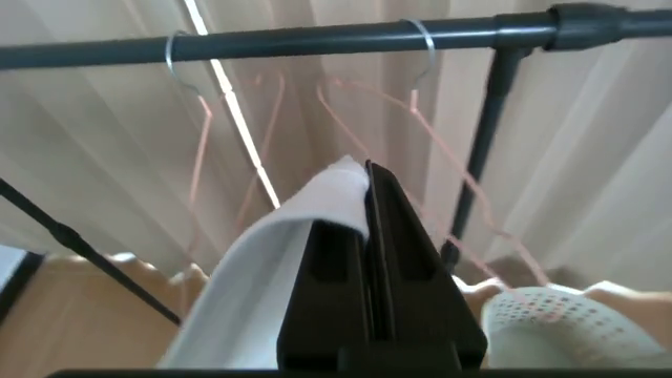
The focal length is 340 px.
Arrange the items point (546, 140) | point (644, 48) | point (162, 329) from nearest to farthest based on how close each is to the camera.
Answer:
point (644, 48)
point (546, 140)
point (162, 329)

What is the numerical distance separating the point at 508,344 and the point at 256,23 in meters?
1.231

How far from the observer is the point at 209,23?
21.67 inches

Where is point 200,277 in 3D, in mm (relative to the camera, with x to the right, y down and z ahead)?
(-519, 341, 1331)

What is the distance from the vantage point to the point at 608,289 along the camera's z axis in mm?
1209

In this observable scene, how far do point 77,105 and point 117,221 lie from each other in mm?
476

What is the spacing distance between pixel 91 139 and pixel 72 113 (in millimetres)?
70

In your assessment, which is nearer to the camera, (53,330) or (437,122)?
(437,122)

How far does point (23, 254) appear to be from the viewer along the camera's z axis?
1.614m

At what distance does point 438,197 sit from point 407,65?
0.390 m

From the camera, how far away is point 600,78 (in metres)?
0.571

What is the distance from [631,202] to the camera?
2.659 feet

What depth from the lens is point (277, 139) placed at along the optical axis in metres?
0.742

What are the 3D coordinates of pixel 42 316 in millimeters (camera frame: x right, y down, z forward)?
(-1273, 553, 1486)

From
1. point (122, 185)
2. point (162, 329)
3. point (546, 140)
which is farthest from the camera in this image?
point (162, 329)

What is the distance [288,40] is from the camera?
28.3 cm

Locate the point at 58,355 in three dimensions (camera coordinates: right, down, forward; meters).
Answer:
(-1.105, 0.664, 1.365)

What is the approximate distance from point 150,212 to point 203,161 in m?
0.317

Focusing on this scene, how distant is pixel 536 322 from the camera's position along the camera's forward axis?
42.82 inches

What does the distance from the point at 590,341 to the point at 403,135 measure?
2.828 ft

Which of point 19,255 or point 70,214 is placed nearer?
point 70,214

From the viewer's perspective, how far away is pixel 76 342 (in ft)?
4.569

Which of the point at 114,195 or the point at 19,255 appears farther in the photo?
the point at 19,255
